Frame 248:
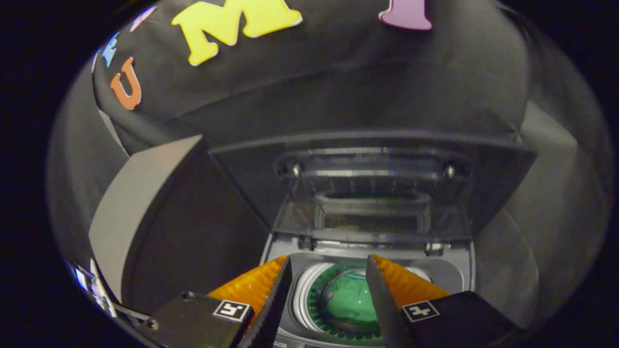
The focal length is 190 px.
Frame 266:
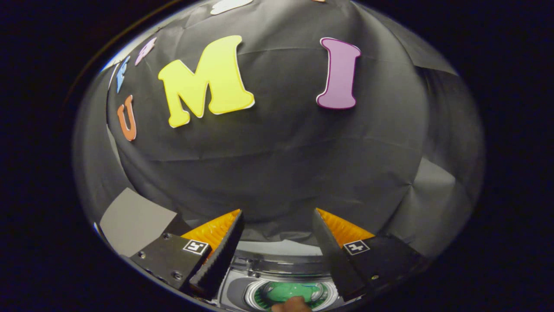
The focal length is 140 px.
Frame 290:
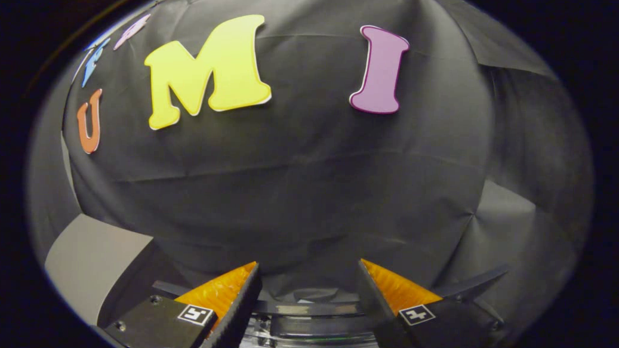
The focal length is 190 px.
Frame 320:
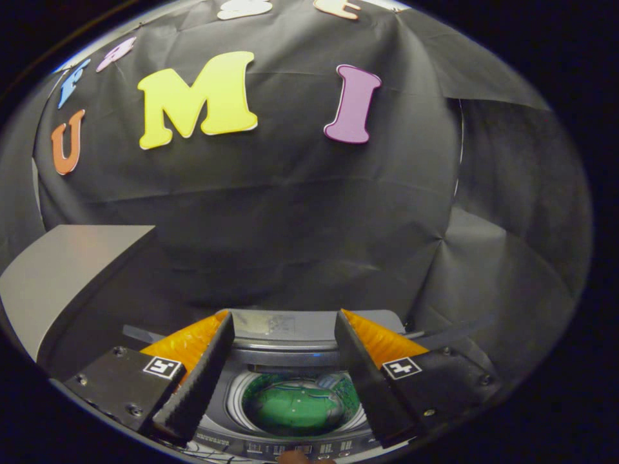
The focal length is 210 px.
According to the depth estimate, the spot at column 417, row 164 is 20 inches from the camera.
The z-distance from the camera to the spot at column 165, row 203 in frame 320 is 21 inches.
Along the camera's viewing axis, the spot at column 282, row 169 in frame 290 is 19 inches out.
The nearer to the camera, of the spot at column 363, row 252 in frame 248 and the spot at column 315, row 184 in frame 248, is the spot at column 315, row 184 in frame 248.
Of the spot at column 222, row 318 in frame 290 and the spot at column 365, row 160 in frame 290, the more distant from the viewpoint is the spot at column 365, row 160 in frame 290.
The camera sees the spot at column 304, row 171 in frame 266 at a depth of 20 inches.
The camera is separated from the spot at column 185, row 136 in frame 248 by 28 inches.
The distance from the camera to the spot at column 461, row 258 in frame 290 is 16 inches.
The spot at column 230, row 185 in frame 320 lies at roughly 21 inches from the camera.
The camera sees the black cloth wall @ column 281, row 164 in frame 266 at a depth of 19 inches.
